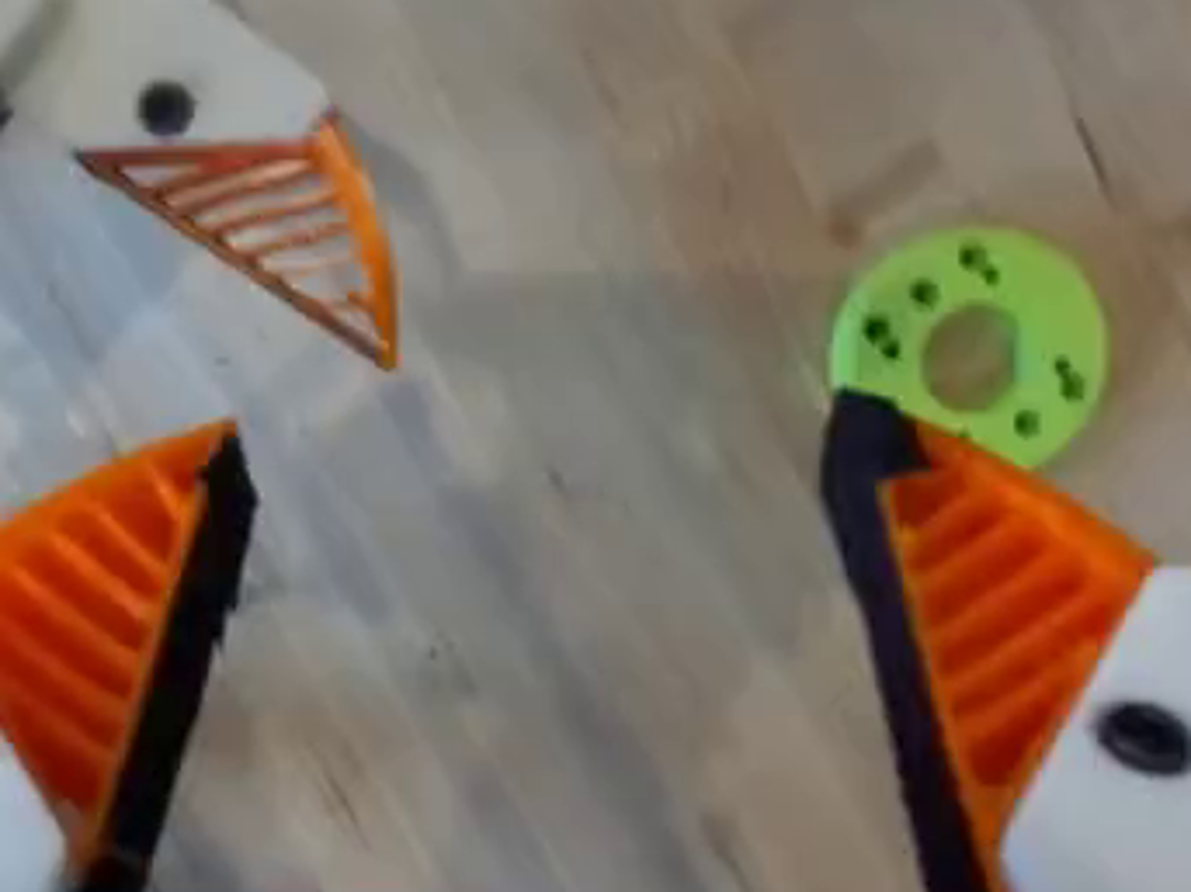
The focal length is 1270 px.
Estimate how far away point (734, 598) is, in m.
0.452
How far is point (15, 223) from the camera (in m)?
0.439
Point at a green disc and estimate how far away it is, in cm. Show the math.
Location: (967, 265)
Edge pixels: (857, 279), (1103, 384)
Size in the image = sqrt((1103 - 857)^2 + (384 - 279)^2) = 267 px
Actual size: about 9.1 cm
Distance from the camera = focal length * actual size / size in the image = 1270 * 9.1 / 267 = 43.3 cm
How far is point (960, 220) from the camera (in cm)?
44.4
